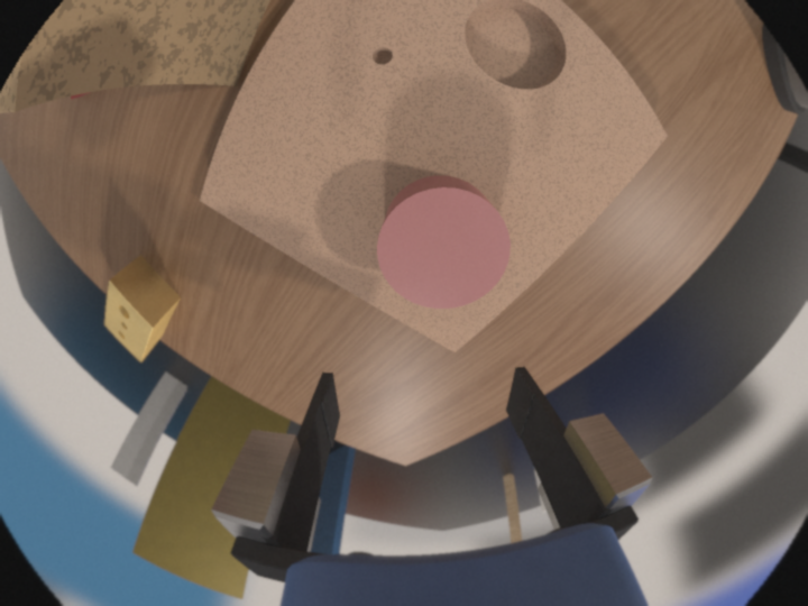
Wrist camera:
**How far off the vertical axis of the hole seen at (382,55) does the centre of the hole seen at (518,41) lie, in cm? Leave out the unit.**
5.7

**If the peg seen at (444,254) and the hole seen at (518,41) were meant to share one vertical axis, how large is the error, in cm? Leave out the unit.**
9.7

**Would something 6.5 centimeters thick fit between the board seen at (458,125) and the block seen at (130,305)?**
yes

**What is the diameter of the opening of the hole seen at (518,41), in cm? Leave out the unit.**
4.6

